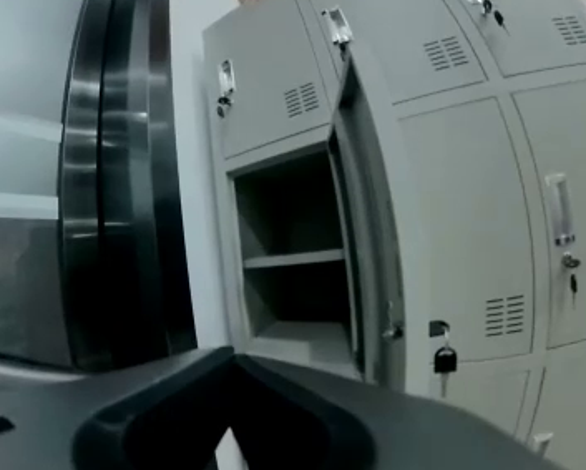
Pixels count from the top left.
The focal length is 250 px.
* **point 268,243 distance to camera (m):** 0.719
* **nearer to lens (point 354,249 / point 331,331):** point 354,249
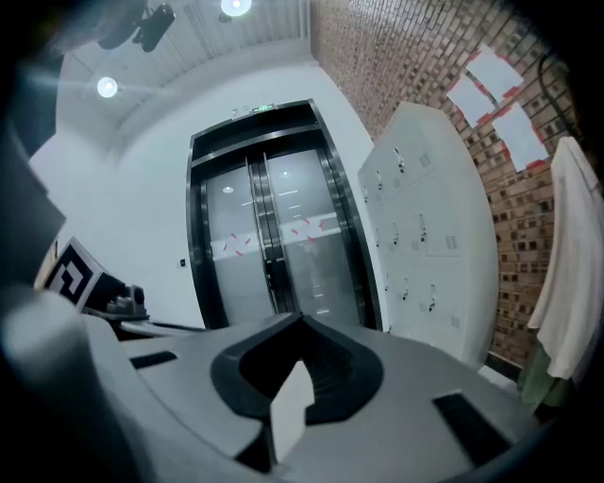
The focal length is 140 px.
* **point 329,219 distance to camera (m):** 1.511
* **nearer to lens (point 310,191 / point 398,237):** point 398,237
